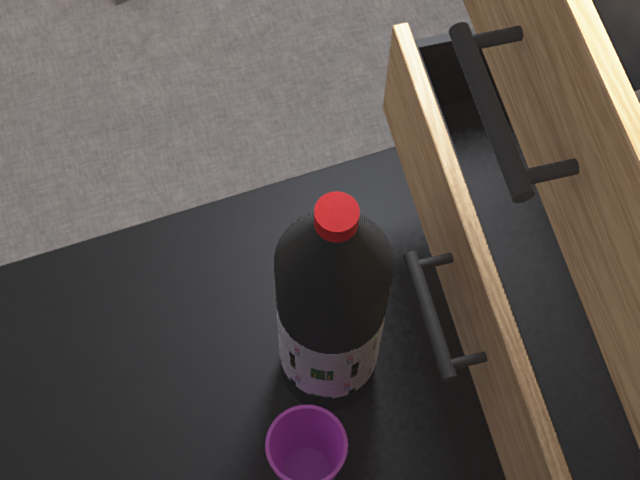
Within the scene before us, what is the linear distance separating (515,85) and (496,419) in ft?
0.954

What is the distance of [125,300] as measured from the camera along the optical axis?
0.975m

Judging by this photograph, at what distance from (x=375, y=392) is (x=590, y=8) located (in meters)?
0.547

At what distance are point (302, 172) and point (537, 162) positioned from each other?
1.496 m

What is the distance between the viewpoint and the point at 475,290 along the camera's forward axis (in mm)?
717

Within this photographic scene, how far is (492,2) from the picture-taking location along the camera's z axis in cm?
55.0

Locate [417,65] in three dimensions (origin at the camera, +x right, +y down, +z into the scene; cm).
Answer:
(7.4, -13.2, 77.0)

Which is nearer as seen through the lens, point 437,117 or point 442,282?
point 437,117

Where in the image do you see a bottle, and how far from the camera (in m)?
(331,302), 0.712 m

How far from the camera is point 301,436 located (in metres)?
0.886

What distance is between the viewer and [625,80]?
17.18 inches

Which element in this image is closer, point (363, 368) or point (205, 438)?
point (363, 368)

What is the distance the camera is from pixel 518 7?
1.684ft

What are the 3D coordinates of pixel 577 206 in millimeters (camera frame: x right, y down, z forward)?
(125, -16, 494)

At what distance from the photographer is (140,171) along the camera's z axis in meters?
2.018

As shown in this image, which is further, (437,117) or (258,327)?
(258,327)

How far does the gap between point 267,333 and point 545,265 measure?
0.915 ft

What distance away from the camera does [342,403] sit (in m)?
0.915
